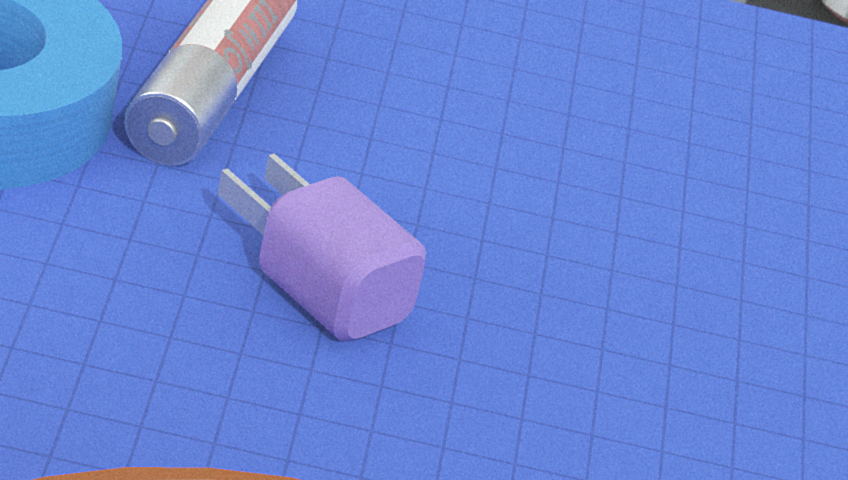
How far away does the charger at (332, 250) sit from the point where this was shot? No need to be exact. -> 57 cm
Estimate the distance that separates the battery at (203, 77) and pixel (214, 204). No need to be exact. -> 3 cm
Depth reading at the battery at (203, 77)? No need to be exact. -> 62 cm
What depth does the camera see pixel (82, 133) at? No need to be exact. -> 61 cm
